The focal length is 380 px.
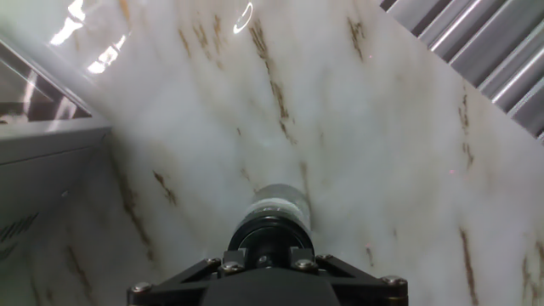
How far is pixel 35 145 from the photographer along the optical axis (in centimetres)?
28.0

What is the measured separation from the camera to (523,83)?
1.225ft

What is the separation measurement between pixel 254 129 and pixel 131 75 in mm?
139

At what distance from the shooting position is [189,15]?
1.268ft

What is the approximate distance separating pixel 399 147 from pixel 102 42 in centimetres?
32.2

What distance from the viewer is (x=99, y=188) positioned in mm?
417

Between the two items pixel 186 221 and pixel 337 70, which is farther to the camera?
pixel 186 221

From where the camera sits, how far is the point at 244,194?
40.6cm

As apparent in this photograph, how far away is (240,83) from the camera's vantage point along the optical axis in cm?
39.1

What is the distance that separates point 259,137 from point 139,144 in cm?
12.8

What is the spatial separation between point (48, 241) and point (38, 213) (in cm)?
7.9

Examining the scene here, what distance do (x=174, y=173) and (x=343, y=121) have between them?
0.609ft

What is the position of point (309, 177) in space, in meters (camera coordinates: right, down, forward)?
(0.037, 0.029, 0.398)

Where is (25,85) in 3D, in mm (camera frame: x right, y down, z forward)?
(-214, -55, 331)

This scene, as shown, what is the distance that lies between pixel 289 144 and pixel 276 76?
0.233 feet

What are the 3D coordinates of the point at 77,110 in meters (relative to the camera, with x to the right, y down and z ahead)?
(-0.181, -0.036, 0.355)

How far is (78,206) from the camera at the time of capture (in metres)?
0.42

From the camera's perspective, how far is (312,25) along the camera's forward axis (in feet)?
1.24

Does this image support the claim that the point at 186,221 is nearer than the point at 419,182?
No

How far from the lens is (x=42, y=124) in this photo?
0.29 metres
